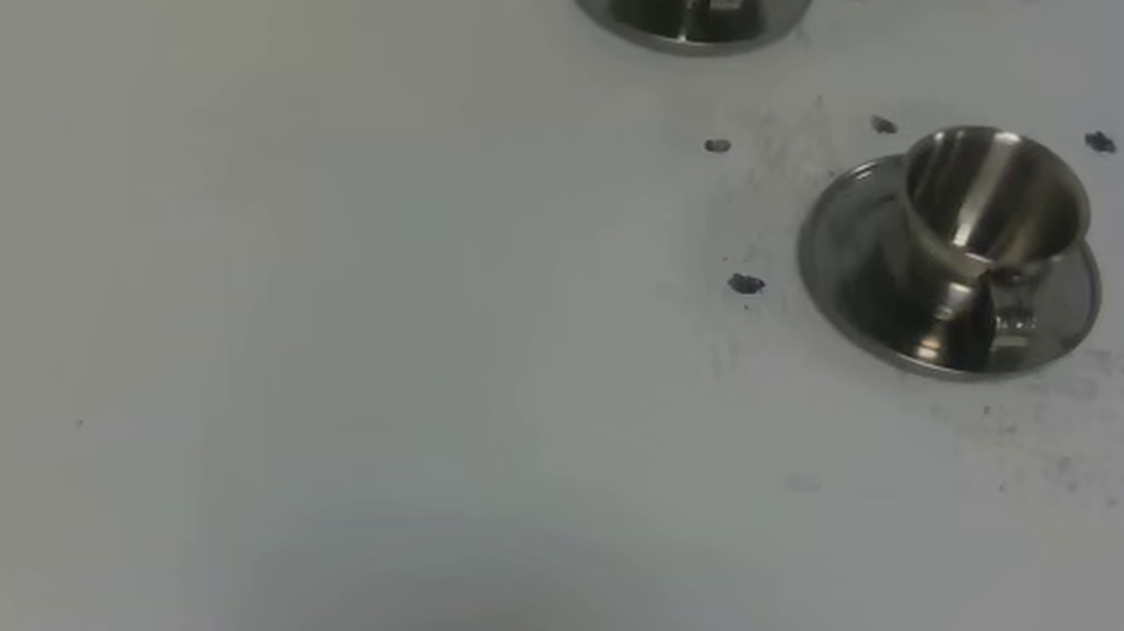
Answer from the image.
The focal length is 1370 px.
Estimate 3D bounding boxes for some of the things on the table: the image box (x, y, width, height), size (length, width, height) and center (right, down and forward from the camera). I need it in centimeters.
metal saucer: [798, 156, 303, 224]; [9.3, 6.9, 1.9]; [12.0, -0.8, 45.8] cm

